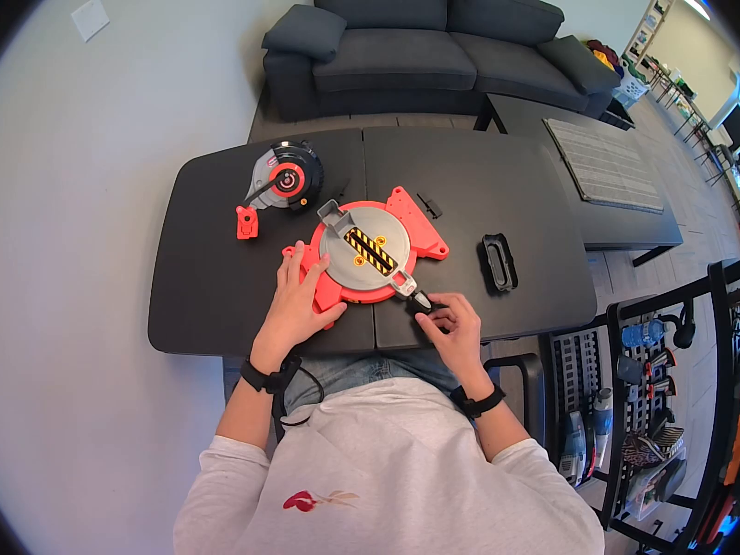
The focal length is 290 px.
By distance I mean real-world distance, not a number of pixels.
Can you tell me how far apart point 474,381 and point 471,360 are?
0.03 m

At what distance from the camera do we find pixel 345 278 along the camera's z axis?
44.8 centimetres

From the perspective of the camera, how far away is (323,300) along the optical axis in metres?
0.44

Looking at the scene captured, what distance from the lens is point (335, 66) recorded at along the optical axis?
1.06 metres

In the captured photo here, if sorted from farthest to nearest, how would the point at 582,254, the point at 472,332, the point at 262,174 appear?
the point at 582,254 > the point at 262,174 > the point at 472,332

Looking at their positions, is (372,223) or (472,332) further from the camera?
(372,223)

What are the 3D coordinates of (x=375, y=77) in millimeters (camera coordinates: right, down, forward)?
(27, -962, 1125)

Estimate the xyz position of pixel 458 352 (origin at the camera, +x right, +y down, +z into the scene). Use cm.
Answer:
(12.9, 10.9, 39.2)

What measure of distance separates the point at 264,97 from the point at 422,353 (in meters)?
1.53

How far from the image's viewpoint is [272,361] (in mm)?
363

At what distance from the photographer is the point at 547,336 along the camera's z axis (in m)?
1.00

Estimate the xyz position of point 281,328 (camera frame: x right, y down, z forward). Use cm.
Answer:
(-12.2, 7.0, 37.7)

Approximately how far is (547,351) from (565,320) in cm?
69.4

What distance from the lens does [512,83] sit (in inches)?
45.16

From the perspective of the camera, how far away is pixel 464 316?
1.276 ft

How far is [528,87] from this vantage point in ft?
3.76

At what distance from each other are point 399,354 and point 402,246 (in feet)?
0.71

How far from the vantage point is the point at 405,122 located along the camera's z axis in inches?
55.27

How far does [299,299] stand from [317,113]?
1350mm

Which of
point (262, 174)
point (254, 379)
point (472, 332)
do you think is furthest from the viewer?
point (262, 174)

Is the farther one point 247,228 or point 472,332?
point 247,228

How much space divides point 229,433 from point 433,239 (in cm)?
44.8

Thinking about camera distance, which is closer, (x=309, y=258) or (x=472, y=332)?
(x=472, y=332)
